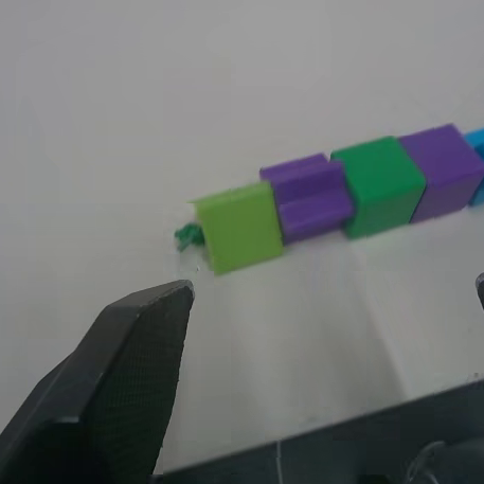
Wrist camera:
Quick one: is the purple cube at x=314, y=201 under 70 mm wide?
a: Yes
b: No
a: Yes
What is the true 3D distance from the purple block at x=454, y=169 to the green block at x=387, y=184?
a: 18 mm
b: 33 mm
b: 33 mm
